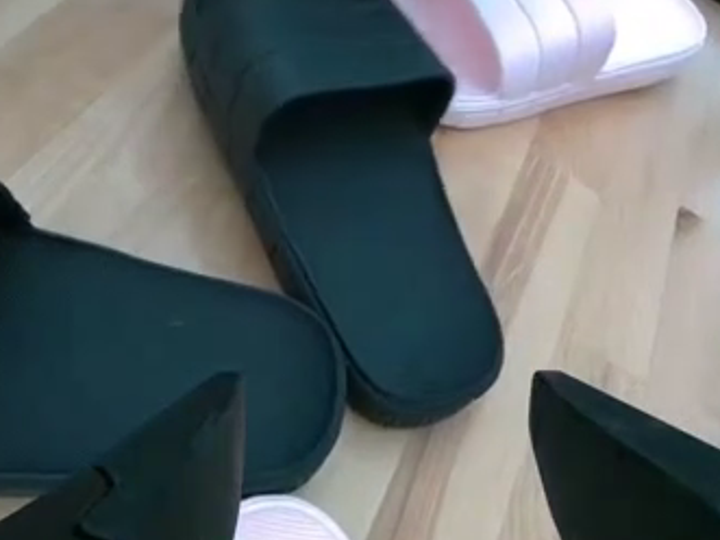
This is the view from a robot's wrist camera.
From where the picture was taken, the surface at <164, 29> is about 34.1 cm away.
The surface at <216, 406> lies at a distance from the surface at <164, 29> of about 29.6 cm.
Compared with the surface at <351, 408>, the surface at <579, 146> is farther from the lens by 13.9 cm.
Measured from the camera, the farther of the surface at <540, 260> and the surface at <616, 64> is the surface at <616, 64>.
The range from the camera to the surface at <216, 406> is 9.0 cm.
